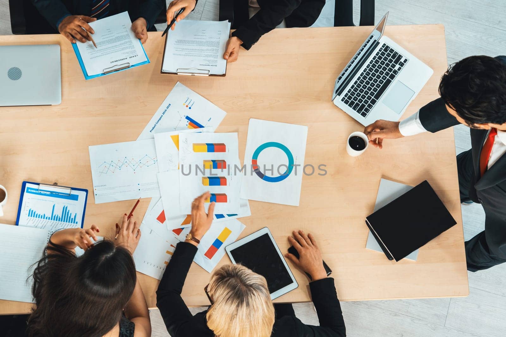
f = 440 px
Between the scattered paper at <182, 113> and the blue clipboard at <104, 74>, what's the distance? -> I get 0.31 meters.
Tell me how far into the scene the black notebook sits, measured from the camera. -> The depth is 1.55 meters.
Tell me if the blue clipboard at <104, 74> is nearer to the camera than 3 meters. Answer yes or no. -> Yes
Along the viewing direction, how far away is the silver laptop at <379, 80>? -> It's roughly 1.64 meters from the lens.
